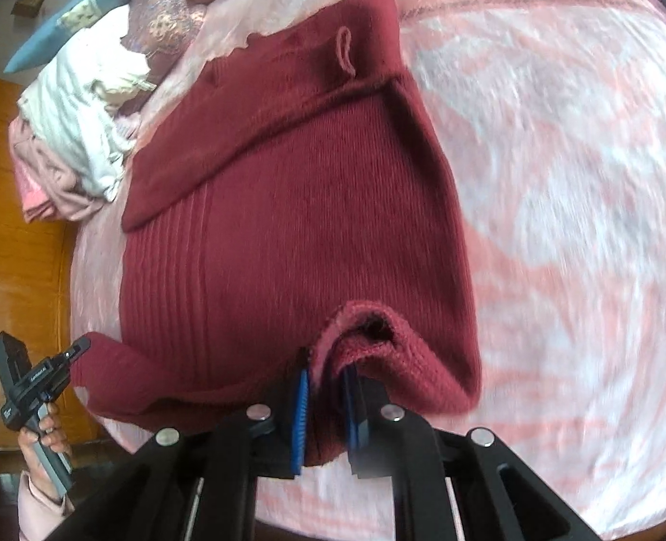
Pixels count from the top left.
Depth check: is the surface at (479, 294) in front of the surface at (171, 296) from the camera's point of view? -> Yep
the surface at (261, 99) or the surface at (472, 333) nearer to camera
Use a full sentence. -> Comparing the surface at (261, 99) with the surface at (472, 333), the nearer to the camera is the surface at (472, 333).
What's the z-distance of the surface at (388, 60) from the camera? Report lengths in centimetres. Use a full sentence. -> From where the picture was taken, the surface at (388, 60) is about 21.1 cm away.
